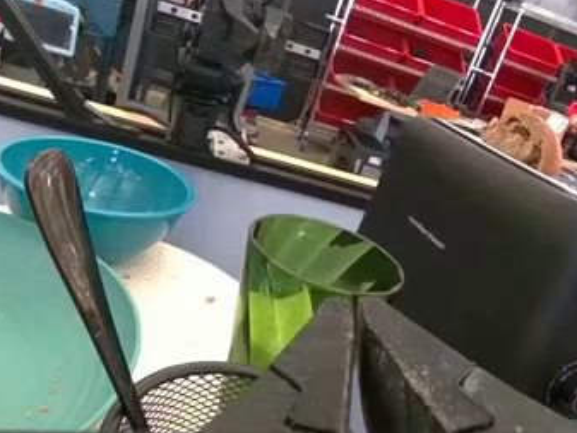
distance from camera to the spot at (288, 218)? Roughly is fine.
33 centimetres
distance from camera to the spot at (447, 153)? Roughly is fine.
44 centimetres
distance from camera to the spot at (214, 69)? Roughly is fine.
70 centimetres
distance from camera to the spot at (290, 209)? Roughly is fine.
69 centimetres
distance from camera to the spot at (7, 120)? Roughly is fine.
67 centimetres
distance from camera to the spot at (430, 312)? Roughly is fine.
43 centimetres
